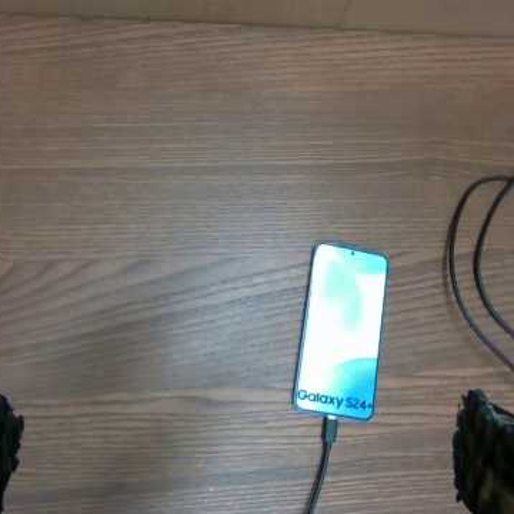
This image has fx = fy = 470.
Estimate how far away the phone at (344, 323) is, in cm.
44.5
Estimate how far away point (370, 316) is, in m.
0.44
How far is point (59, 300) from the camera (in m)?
0.41
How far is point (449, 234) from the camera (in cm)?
48.1
